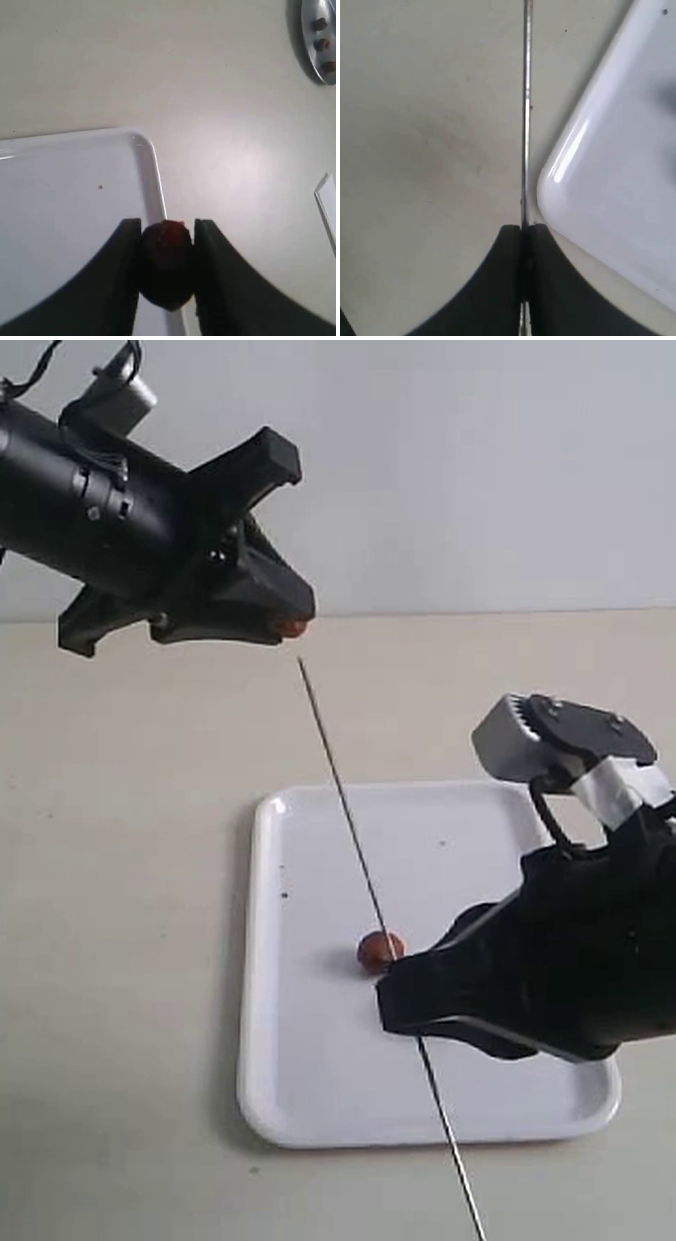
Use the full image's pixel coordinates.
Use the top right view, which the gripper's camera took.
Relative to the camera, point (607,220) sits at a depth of 21.8 cm.
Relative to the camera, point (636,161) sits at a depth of 21.6 cm.
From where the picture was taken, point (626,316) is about 6.8 cm away.
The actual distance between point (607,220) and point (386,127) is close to 26.9 cm.
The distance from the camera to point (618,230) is 21.3 cm.
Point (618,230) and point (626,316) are 15.2 cm apart.
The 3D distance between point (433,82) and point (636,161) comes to 22.9 cm.
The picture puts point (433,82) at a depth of 35.8 cm.
